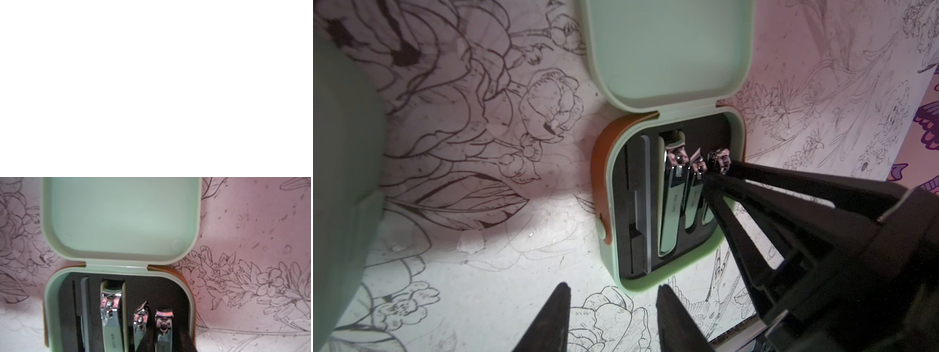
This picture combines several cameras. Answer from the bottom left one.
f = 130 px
> What's the distance between the gripper's fingertips and the large clipper at pixel [114, 327]? Measure in centimetres. Tell me briefly.
Close to 4.0cm.
> gripper has to go left to reach the open mint-green case at pixel [54, 327]?
Yep.
> The slanted clipper at pixel [140, 323]: offset from the fingertips, in the hand frame? Measure in centimetres. Tell me briefly.
2.0cm to the left, 0.9cm up and 0.2cm forward to get there.
> Which way should the end effector shift to line up with the slim file at pixel [84, 304], left or right? Tell me briefly.
Confirmed: left.
> From the camera, how far is the small clipper at pixel [163, 321]? Measure in centimetres. Tell me briefly.
Depth: 8.9cm.
> Vertical offset of the slim file at pixel [84, 304] w.r.t. gripper axis, tool frame. Measure in centimetres. Tell me briefly.
1.8cm up.
